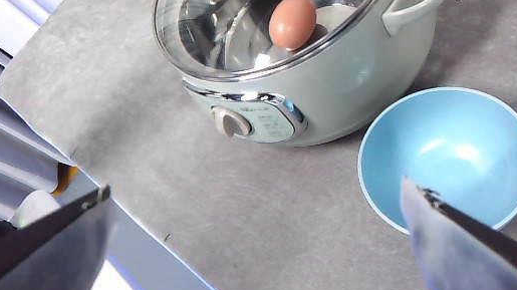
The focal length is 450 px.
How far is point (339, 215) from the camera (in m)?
0.40
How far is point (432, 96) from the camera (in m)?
0.35
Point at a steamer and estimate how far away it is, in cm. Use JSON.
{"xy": [334, 70], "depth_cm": 33.8}
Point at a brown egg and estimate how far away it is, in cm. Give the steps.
Position in the image: (293, 21)
Edges: (272, 13), (314, 30)
Span in pixels = sqrt((314 - 272)**2 + (30 - 13)**2) = 45 px
Real span ~ 4.3 cm
Distance from the camera = focal length * real span / span in pixels = 450 * 4.3 / 45 = 43.0 cm
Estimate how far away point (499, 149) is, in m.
0.34
